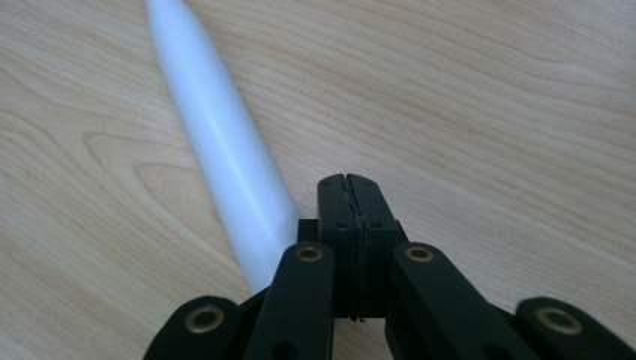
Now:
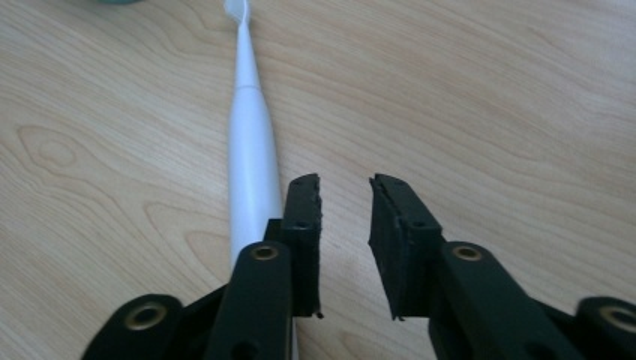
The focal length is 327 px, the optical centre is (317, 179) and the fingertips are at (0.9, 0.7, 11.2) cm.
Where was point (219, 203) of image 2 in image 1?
[174, 128]
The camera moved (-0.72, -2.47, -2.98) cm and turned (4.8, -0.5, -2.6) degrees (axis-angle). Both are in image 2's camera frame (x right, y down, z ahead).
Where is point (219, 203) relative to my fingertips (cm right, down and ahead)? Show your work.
In image 1: (174, 128)
Lens distortion: small
With the camera's turn undone = (174, 128) rotated by (-4.8, 0.5, 2.6) degrees = (181, 150)
Parallax in y = 150 - 203 = -53 px
Pixels from centre = 150 - 179 = -29 px
Depth = (focal length * move down - pixels from centre * move ahead) / parallax = (327 * (-2.47) - (-29) * (-2.98)) / (-53) = (-807.69 - 86.42) / (-53) = -894.11 / (-53) = 16.9 cm
Right of the camera = (x - centre x) * depth / focal length = (219 - 317) * 16.9 / 327 = -5.1 cm
Down from the camera = (y - centre y) * depth / focal length = (203 - 179) * 16.9 / 327 = 1.2 cm
From the fingertips = (right, down, depth) - fingertips = (-5.1, 1.2, 16.9) - (0.9, 0.7, 11.2) = (-6.0, 0.5, 5.7) cm
Is that point where the fingertips would close? no
